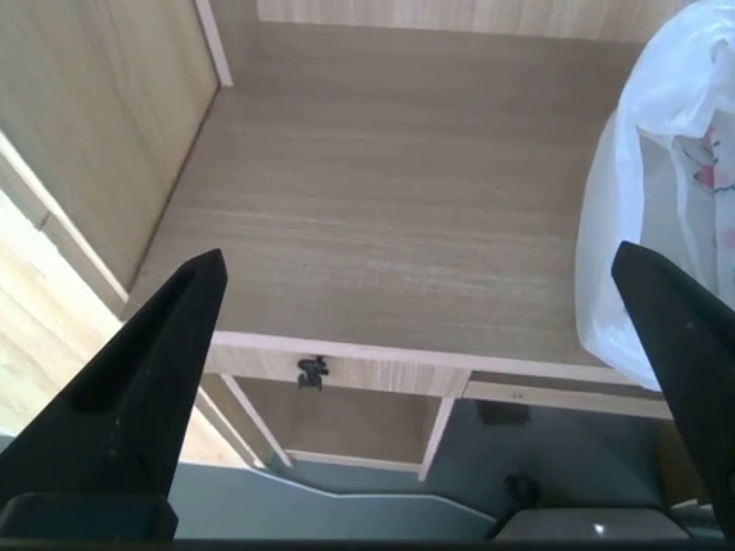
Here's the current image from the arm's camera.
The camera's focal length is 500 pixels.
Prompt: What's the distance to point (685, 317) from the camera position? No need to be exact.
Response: Roughly 10 cm.

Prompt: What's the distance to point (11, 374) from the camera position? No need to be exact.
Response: Roughly 61 cm.

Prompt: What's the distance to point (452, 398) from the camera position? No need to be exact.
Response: Roughly 59 cm.

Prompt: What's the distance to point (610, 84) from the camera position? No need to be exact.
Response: Roughly 61 cm.

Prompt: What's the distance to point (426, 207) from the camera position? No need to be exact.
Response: Roughly 49 cm.

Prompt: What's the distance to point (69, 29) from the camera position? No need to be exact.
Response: Roughly 34 cm.

